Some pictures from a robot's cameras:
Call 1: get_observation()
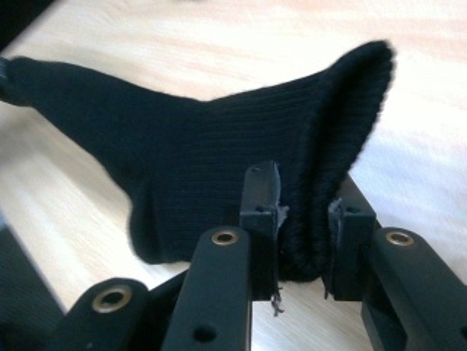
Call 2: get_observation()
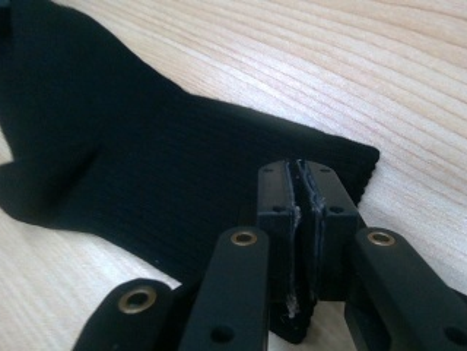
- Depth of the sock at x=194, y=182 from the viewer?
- roughly 11.4 cm
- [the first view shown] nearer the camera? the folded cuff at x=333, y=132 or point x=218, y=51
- the folded cuff at x=333, y=132
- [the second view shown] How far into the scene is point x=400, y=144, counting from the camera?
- roughly 11.8 cm
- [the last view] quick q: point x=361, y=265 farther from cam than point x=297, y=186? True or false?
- false
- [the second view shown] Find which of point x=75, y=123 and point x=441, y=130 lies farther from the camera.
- point x=75, y=123
